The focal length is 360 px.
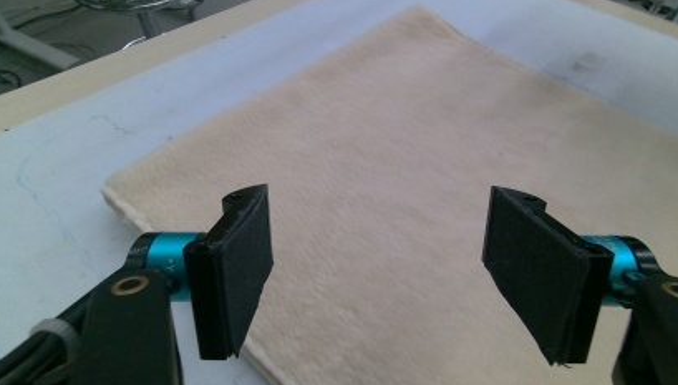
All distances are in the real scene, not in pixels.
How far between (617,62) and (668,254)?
0.249 m

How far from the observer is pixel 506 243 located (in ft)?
0.312

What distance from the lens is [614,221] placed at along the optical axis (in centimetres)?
25.4

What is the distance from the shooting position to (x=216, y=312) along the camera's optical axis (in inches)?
2.85

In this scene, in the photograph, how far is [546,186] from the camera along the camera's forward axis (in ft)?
0.887

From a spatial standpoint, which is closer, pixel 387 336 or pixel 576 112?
pixel 387 336

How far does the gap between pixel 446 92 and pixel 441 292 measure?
20.0 cm

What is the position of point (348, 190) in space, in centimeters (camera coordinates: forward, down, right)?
(25.7, -0.2, 0.7)

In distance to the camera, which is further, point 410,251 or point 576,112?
point 576,112

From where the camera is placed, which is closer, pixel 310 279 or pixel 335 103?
pixel 310 279

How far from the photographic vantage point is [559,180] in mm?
277

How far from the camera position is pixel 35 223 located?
22.7 cm

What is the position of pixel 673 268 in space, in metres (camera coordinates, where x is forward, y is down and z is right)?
(0.234, 0.050, 0.222)

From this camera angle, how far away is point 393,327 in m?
0.199

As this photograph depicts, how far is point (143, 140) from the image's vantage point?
0.275 meters

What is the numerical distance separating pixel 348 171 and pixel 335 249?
6.6cm

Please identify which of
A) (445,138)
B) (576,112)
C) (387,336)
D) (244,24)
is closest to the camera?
(387,336)

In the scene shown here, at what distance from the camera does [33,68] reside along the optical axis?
131.7cm

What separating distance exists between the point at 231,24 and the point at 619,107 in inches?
15.85

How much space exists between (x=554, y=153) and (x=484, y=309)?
163mm

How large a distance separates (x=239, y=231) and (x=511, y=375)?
0.179 metres

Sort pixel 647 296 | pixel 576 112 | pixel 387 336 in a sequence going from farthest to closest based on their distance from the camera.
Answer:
pixel 576 112 > pixel 387 336 > pixel 647 296

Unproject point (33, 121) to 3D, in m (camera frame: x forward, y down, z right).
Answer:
(0.280, -0.055, -0.237)
